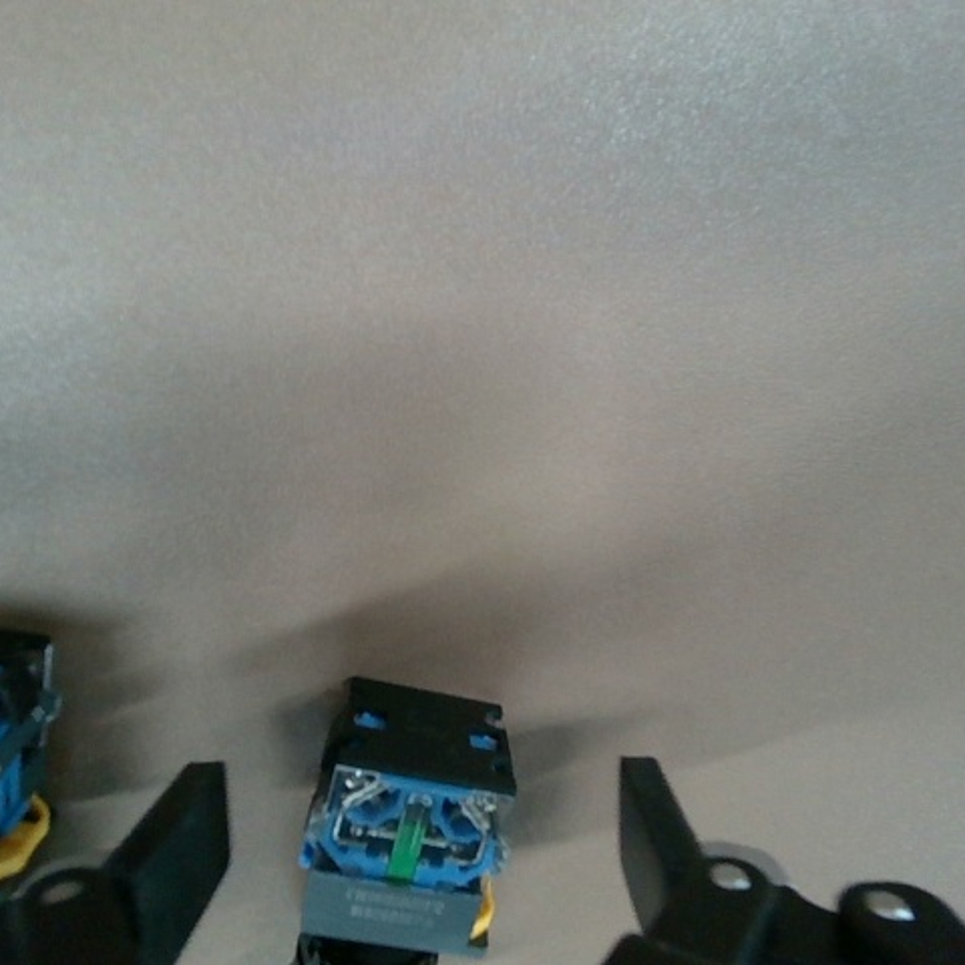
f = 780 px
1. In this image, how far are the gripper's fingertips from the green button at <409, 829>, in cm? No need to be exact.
2cm
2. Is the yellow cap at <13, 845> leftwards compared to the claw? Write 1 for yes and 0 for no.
1
